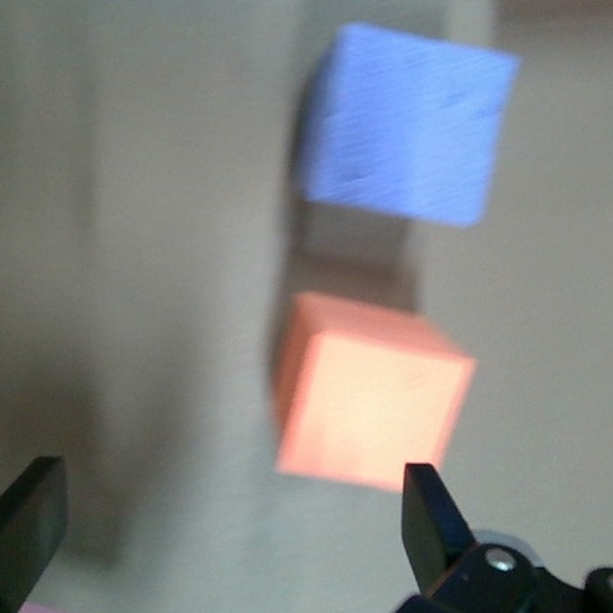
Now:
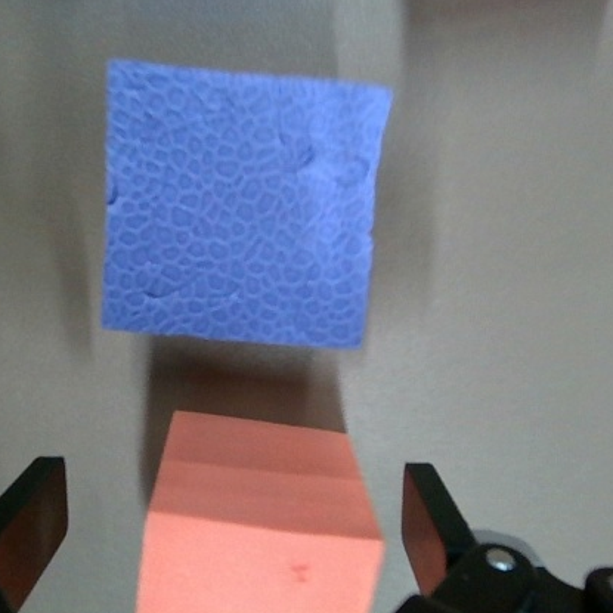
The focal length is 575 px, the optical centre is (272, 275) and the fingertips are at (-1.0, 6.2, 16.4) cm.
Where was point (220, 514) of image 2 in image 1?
[367, 336]
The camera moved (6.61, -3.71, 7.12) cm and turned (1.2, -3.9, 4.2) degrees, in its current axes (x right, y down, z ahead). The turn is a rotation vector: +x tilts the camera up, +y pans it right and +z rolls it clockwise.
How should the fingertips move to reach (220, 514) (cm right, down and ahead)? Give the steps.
Match in image 1: (367, 336)
Lens distortion: small
Without the rotation = (367, 336) rotated by (-1.2, 3.9, -4.2) degrees = (413, 340)
Shift in x = 413 − 220 = 193 px
Pixels from centre = 413 − 272 = 141 px
Depth = (focal length × move right − pixels from centre × move ahead) ÷ shift = (575 × 6.61 − 141 × 7.12) ÷ 193 = (3800.75 − 1003.92) ÷ 193 = 2796.83 ÷ 193 = 14.5 cm
Right of the camera = (x − centre x) × depth ÷ focal length = (220 − 272) × 14.5 ÷ 575 = -1.3 cm
Down from the camera = (y − centre y) × depth ÷ focal length = (514 − 275) × 14.5 ÷ 575 = 6.0 cm
From the fingertips = (right, down, depth) − fingertips = (-1.3, 6.0, 14.5) − (-1.0, 6.2, 16.4) = (-0.3, -0.2, -1.9) cm
Between the fingers? yes
